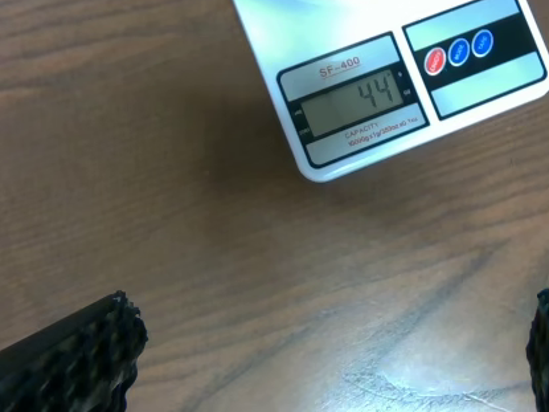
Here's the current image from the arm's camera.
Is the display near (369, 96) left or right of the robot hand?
The answer is right.
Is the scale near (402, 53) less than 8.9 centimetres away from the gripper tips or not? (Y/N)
N.
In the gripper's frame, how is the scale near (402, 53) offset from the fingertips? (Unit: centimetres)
Go 3.6 centimetres to the right, 2.9 centimetres up and 16.6 centimetres forward.
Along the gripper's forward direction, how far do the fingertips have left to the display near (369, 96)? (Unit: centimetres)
Roughly 15.2 centimetres.
